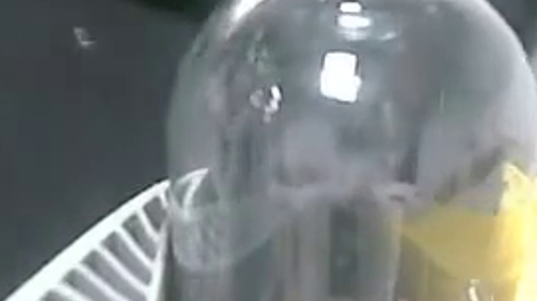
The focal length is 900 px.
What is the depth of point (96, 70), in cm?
47.0
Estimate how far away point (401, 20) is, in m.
0.09
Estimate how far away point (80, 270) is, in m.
0.10
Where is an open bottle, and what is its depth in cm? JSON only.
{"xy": [347, 78], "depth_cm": 9.2}
